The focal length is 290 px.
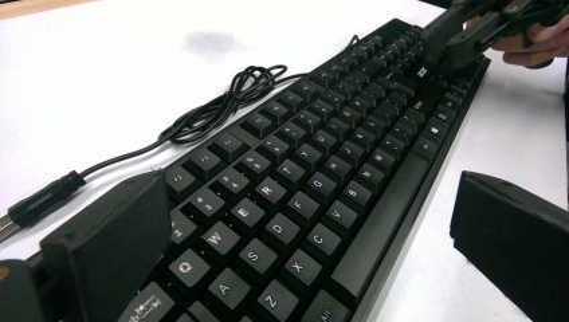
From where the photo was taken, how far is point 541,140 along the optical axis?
0.265 m

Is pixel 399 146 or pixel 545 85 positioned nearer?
pixel 399 146

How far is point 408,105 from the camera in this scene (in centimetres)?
24.9

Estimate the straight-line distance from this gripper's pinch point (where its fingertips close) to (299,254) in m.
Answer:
0.046

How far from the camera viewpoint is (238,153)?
17.8cm

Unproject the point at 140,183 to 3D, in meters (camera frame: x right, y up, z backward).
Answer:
(-0.041, -0.006, -0.082)

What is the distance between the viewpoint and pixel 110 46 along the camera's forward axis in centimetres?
27.7

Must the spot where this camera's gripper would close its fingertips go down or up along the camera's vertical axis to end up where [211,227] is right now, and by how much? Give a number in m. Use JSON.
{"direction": "down", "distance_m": 0.026}

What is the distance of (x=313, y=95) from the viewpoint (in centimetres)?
23.0

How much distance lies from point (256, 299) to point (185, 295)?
3.0 centimetres

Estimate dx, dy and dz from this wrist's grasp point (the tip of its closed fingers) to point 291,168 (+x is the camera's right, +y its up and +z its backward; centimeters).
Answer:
(-0.5, 0.3, -6.1)

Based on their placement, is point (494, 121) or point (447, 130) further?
point (494, 121)

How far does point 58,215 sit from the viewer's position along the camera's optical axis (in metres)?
0.156

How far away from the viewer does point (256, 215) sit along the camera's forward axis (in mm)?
150

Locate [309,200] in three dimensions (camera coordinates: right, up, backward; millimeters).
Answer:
(14, -22, -161)

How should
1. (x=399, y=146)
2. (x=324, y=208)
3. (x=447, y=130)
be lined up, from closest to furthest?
(x=324, y=208) < (x=399, y=146) < (x=447, y=130)

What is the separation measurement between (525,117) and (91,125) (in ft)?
1.265

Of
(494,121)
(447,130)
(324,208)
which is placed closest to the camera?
(324,208)

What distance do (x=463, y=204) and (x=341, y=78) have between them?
200 millimetres

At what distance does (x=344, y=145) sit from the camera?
19.6 cm

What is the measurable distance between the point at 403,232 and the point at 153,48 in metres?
0.274

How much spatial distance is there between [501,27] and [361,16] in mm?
228

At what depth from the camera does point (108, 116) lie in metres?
0.212

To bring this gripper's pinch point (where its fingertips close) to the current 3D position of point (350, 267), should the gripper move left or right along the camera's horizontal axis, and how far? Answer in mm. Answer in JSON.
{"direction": "right", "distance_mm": 22}

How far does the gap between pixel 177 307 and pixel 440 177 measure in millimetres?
193

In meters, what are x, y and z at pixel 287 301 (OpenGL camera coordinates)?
(0.001, -0.061, -0.126)

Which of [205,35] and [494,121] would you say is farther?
[205,35]
